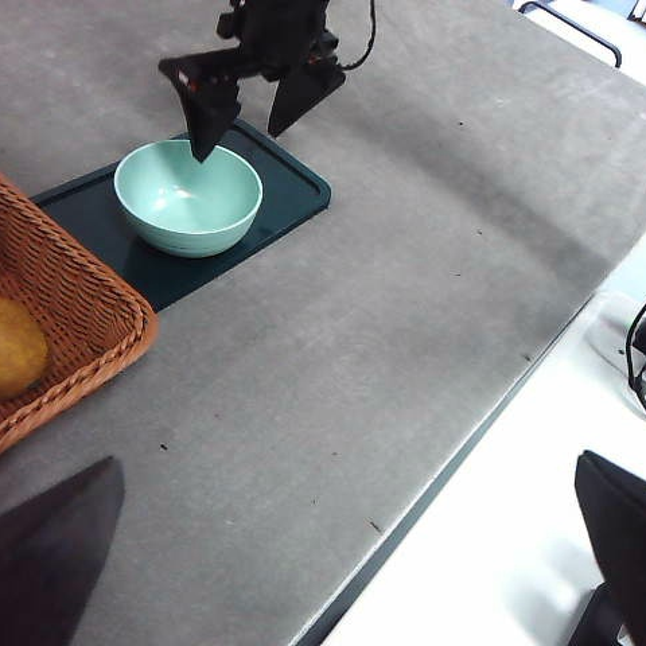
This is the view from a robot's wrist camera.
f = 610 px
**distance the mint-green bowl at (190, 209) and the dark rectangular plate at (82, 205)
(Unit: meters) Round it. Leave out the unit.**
0.09

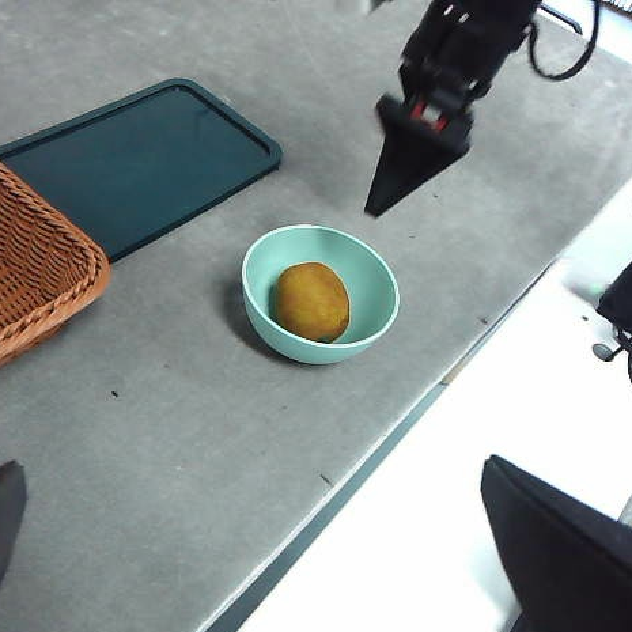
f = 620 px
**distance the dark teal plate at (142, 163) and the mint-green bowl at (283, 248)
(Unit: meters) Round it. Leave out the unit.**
0.18

